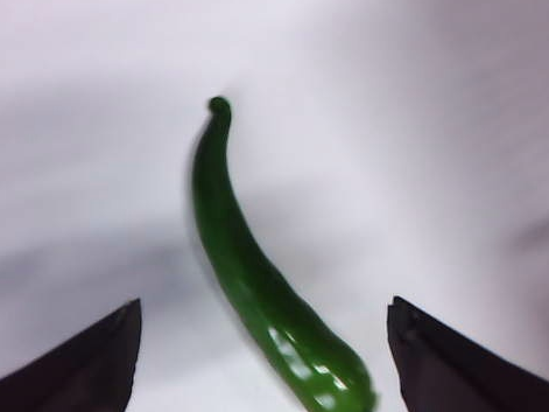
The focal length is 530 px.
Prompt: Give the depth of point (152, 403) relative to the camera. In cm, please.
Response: 23.4 cm

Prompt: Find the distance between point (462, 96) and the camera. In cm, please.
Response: 31.7 cm

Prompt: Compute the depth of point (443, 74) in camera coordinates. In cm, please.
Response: 31.8 cm

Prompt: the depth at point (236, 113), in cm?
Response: 27.9 cm

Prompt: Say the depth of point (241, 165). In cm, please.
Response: 27.2 cm

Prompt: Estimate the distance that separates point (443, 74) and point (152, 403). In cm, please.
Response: 24.2 cm

